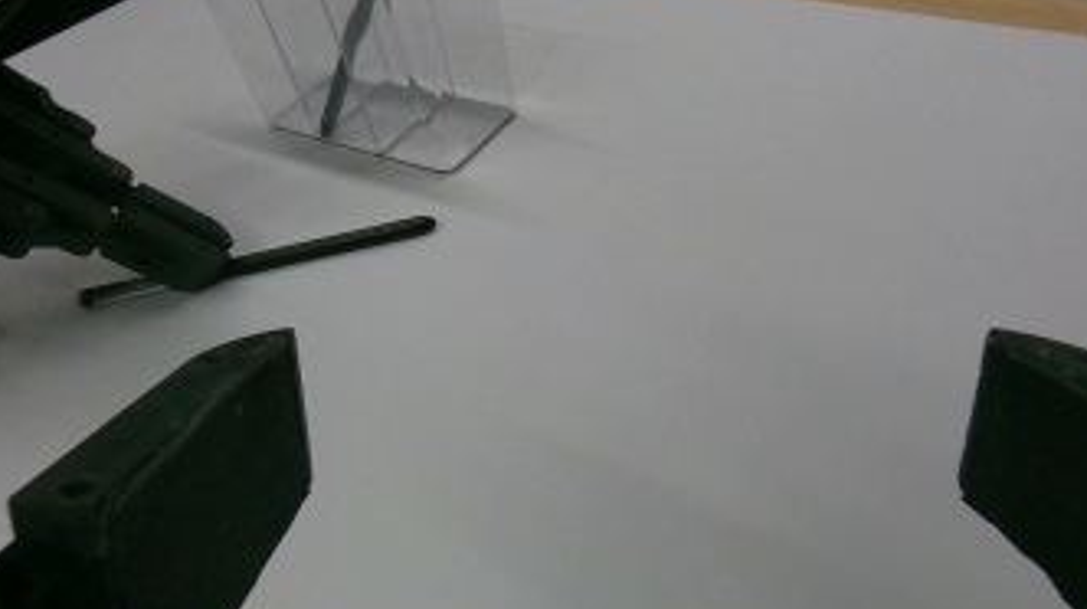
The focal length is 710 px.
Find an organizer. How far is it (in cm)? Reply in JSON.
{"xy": [358, 31], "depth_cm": 28.3}
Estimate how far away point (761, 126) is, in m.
0.321
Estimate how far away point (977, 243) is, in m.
0.256
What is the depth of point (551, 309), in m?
0.259
